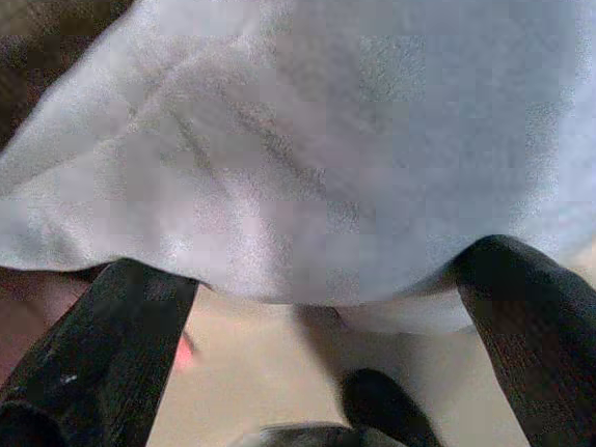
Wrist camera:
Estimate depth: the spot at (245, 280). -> Its depth is about 7.8 centimeters.
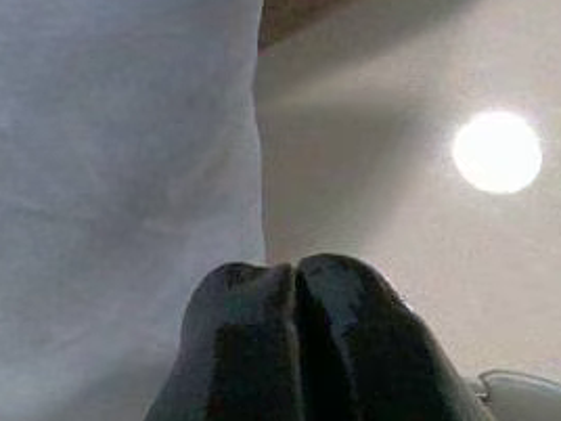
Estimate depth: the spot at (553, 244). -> Its depth is about 56.5 centimeters.
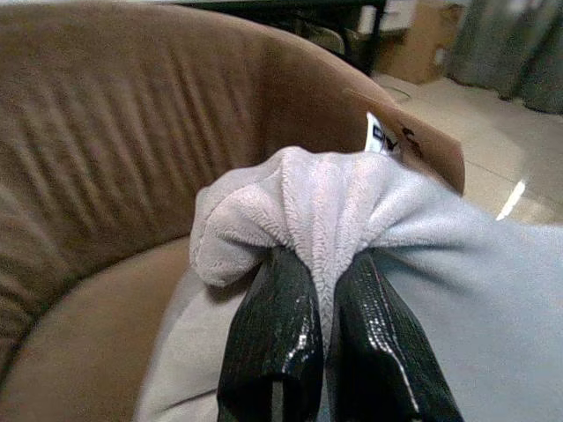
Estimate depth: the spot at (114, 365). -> Its depth is about 46.0 centimeters.
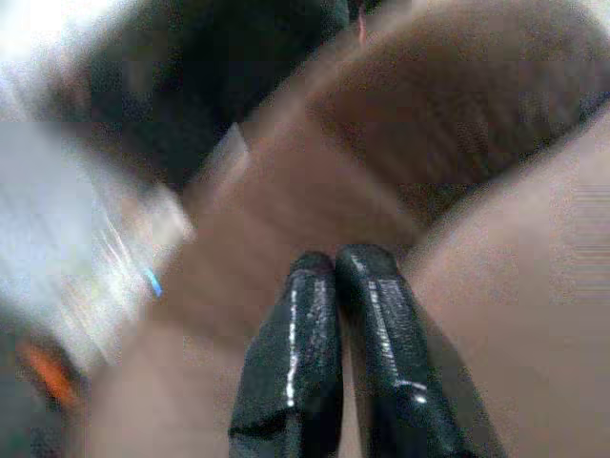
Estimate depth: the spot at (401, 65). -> Its depth is about 54.5 centimeters.
